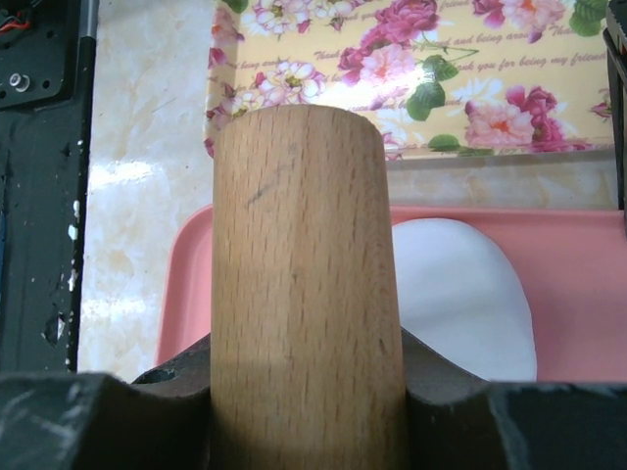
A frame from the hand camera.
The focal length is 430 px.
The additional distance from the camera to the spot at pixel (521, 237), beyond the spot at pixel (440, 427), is 15.3 centimeters.
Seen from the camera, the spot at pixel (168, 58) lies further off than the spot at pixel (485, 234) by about 8.3 centimeters.
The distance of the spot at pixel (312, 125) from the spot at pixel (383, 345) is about 3.8 centimeters.
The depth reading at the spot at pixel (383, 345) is 6.8 centimeters.
